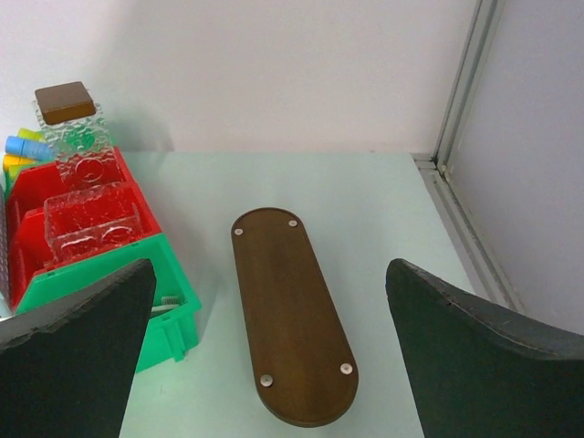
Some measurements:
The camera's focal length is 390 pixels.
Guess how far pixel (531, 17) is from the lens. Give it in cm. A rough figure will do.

52 centimeters.

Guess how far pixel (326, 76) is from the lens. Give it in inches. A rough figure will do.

27 inches.

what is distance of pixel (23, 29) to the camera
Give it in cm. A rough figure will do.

61 centimeters.

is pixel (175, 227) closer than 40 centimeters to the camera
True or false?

False.

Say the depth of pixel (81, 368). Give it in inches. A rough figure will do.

4 inches.

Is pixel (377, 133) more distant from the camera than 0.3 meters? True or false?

True.

